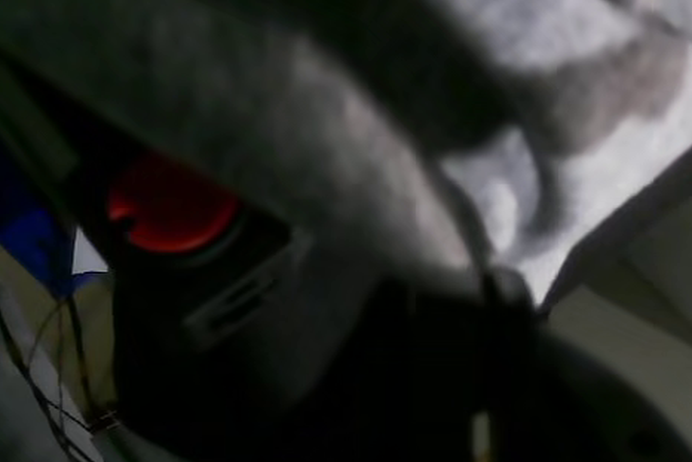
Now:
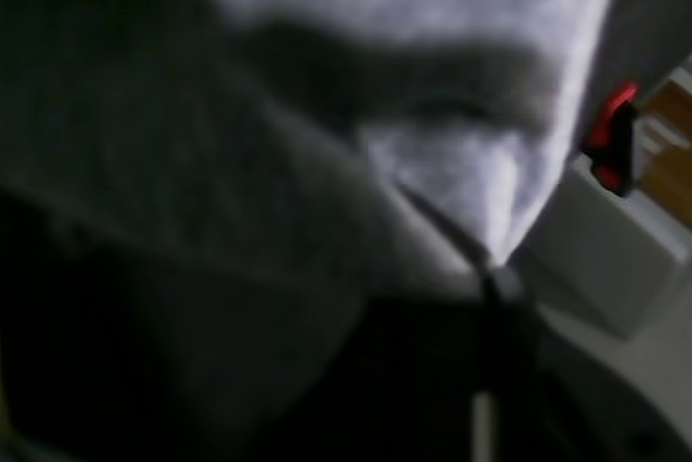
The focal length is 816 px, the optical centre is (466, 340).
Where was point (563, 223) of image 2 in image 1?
[670, 245]
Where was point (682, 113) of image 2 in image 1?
out of view
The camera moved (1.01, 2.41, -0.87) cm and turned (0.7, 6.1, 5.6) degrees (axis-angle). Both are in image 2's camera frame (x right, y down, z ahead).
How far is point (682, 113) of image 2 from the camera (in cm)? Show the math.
In image 1: out of view, so can't triangulate
Estimated depth ≈ 188.8 cm
